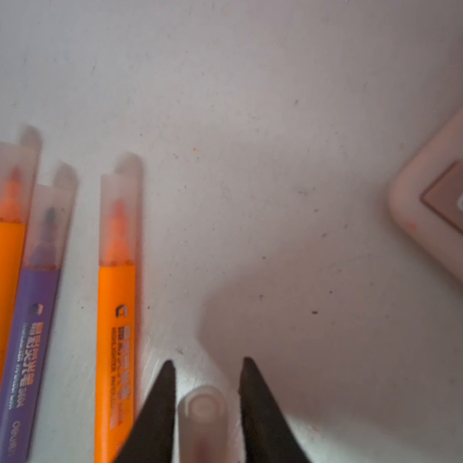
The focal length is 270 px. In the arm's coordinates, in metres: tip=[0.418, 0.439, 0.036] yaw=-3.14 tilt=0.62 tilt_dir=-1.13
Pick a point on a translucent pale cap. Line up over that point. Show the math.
Translucent pale cap: pixel (203, 409)
Spot straight below the gripper: (213, 353)
Gap right in the picture ≈ -0.004 m
Gap up in the picture ≈ -0.020 m
Picture right, in the arm's axes = (cos(yaw), sin(yaw)) = (cos(-3.14), sin(-3.14)) = (-1.000, -0.002)
Picture up, in the arm's axes = (-sin(yaw), cos(yaw)) = (0.002, -1.000)
Move = gap right · picture right + gap up · picture up = -0.004 · (-1.000, -0.002) + (-0.020) · (0.002, -1.000) = (0.004, 0.020) m
Target = tip + move = (0.418, 0.439) + (0.004, 0.020) = (0.422, 0.459) m
Length of the move = √(0.004² + 0.020²) = 0.02040 m
Lined up before the move (within 0.02 m)? 0.02040 ≥ 0.02, so no
